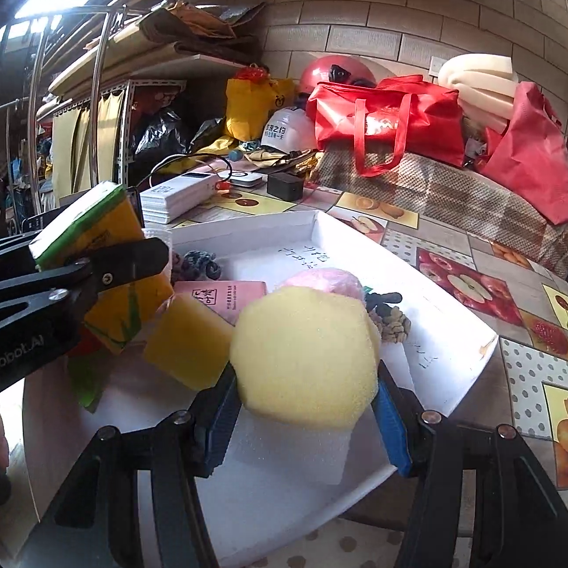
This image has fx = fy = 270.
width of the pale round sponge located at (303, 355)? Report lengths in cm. 6.2 centimetres
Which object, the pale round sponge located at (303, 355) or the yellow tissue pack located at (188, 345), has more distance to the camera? The yellow tissue pack
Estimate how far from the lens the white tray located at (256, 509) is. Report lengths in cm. 10.0 centimetres
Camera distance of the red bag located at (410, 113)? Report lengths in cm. 48.1 centimetres
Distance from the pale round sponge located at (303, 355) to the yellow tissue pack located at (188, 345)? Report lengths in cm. 6.5 centimetres
